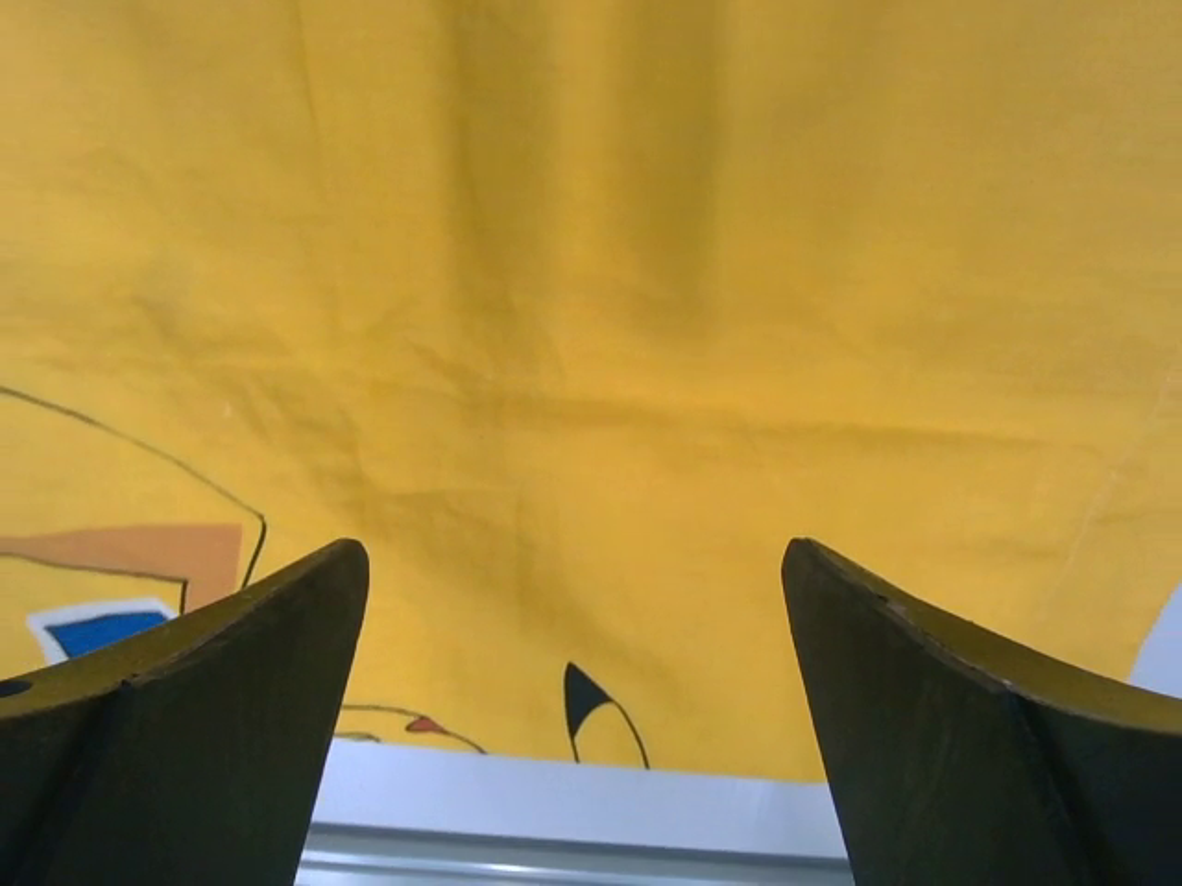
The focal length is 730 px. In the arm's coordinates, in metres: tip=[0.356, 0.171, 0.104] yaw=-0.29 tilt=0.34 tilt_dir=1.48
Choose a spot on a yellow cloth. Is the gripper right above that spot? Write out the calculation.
Yellow cloth: at (573, 303)
Spot straight below the gripper: (596, 371)
Gap right in the picture: about -0.008 m
Gap up in the picture: about 0.022 m
Picture right, in the arm's axes = (cos(yaw), sin(yaw)) = (cos(-0.29), sin(-0.29)) = (0.958, -0.286)
Picture up, in the arm's axes = (-sin(yaw), cos(yaw)) = (0.286, 0.958)
Move = gap right * picture right + gap up * picture up = -0.008 * (0.958, -0.286) + 0.022 * (0.286, 0.958) = (-0.001, 0.023) m
Goal = tip + move = (0.356, 0.171) + (-0.001, 0.023) = (0.355, 0.194) m
Length of the move = sqrt((-0.001)^2 + 0.023^2) = 0.023 m
Lined up (within 0.02 m)? 0.023 >= 0.02, so no
